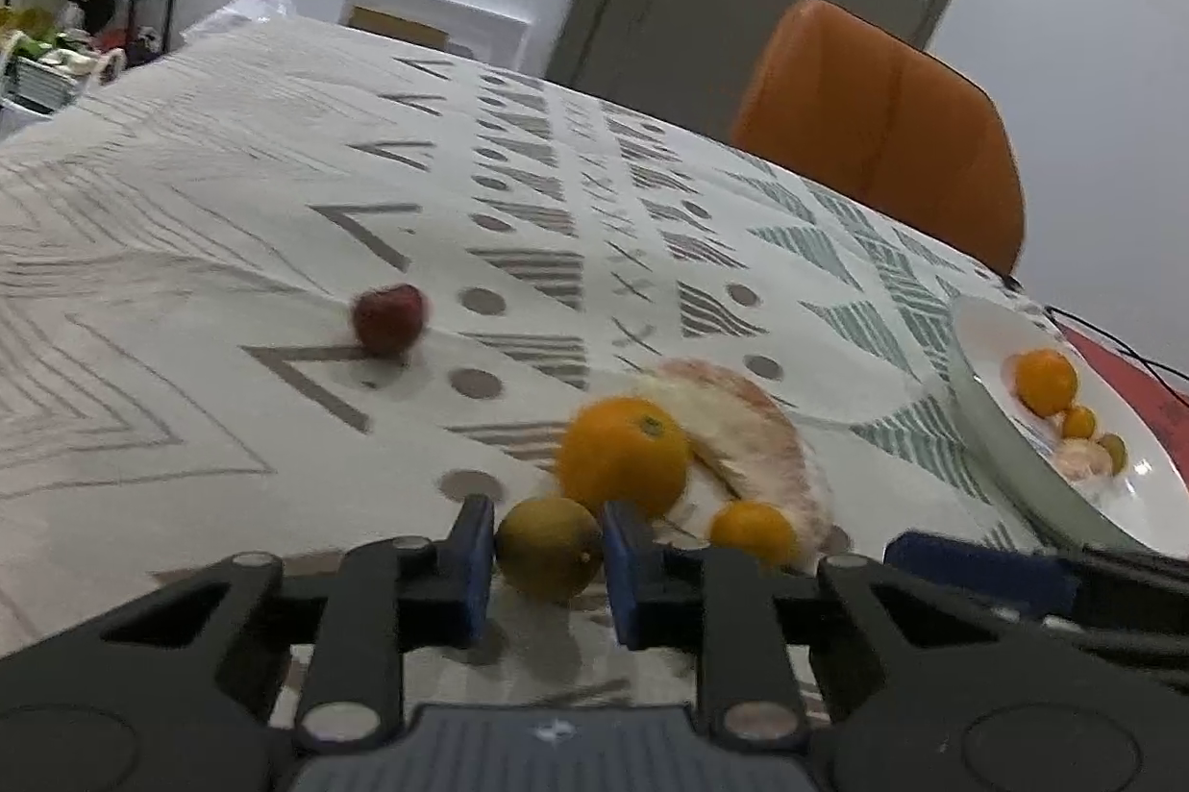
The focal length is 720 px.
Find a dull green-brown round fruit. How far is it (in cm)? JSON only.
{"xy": [548, 548], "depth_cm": 13.1}
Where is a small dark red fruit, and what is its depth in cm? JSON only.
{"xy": [389, 319], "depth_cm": 22.0}
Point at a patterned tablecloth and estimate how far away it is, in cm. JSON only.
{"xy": [80, 317], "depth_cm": 18.8}
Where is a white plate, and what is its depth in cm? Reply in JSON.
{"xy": [1003, 442], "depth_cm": 27.7}
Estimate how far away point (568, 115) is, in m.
0.485
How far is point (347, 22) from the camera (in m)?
1.551
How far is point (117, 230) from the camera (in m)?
0.226
